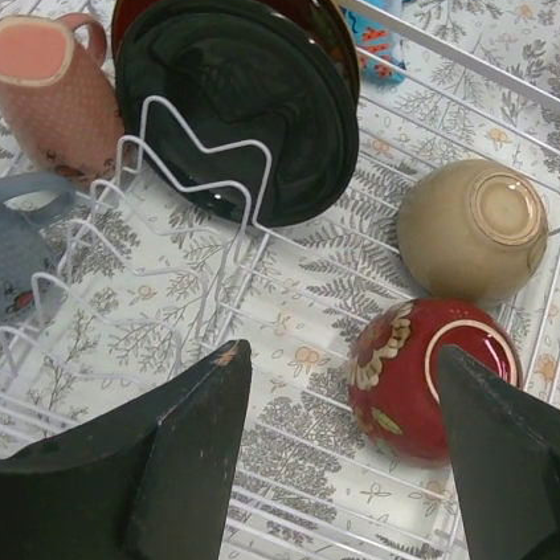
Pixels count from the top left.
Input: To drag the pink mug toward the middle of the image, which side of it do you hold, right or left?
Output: right
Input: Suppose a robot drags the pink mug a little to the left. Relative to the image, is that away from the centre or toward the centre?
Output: away from the centre
